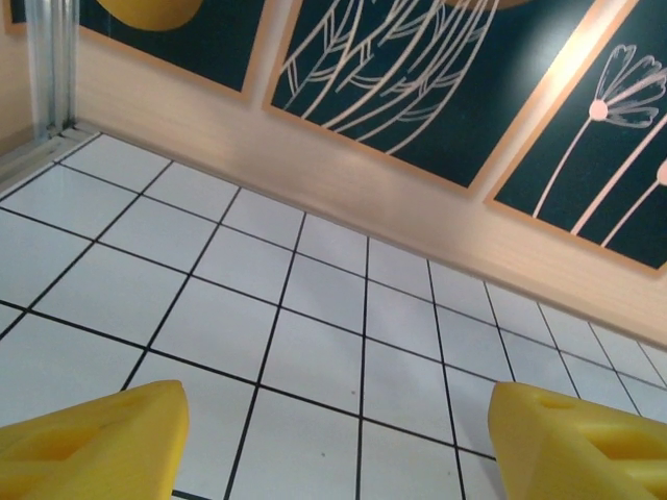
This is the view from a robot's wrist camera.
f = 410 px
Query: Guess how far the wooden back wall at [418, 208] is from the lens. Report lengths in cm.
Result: Maybe 62.6 centimeters.
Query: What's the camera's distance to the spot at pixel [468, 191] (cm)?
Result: The camera is 60.6 centimeters from the spot at pixel [468, 191].
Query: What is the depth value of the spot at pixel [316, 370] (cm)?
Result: I'd say 40.0 centimeters.
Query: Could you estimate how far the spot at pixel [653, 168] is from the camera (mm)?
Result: Around 564 millimeters.
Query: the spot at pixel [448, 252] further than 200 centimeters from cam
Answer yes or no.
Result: No
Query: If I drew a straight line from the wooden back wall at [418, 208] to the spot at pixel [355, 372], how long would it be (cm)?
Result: 30.1 centimeters or so.
